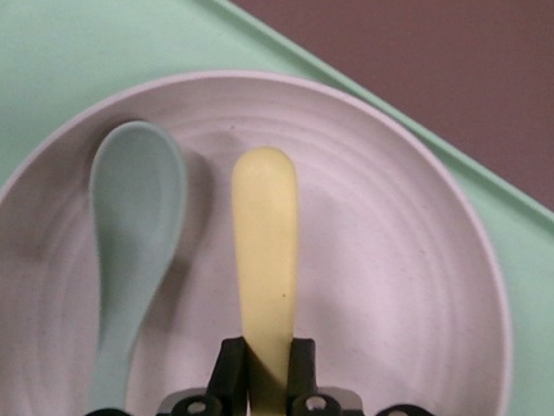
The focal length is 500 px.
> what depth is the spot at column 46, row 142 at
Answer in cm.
about 18.3 centimeters
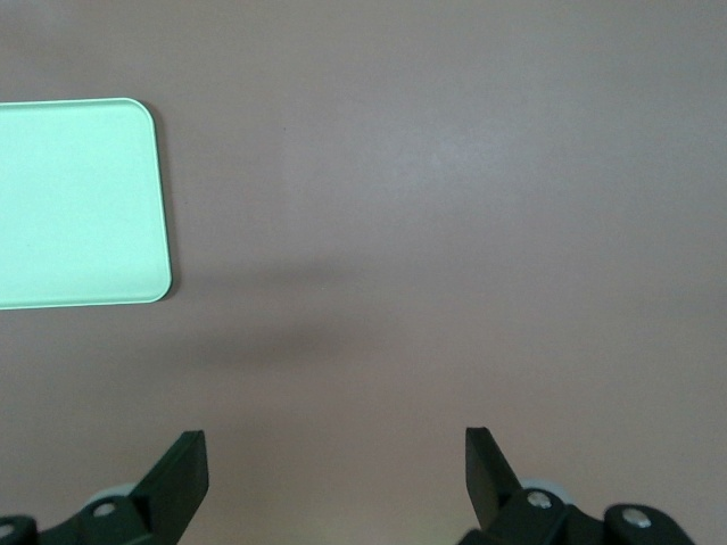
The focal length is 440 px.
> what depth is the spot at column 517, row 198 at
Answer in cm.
about 58.0 centimeters
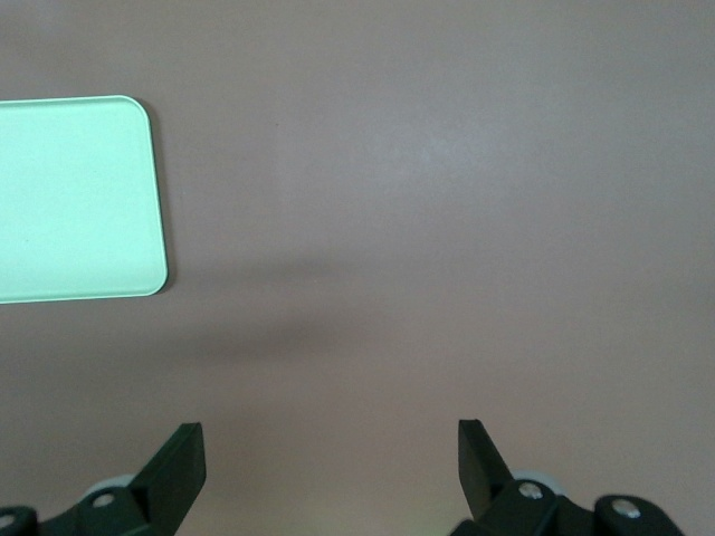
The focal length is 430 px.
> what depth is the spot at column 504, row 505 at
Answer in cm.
about 9.9 centimeters
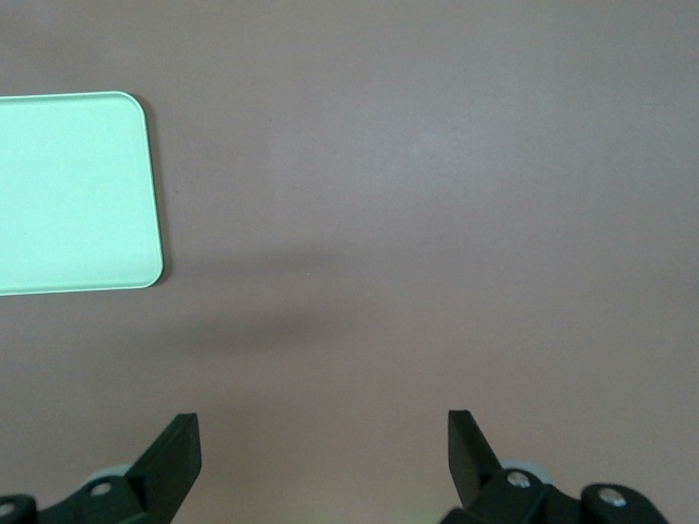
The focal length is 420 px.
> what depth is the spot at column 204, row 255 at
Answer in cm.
about 59.6 centimeters
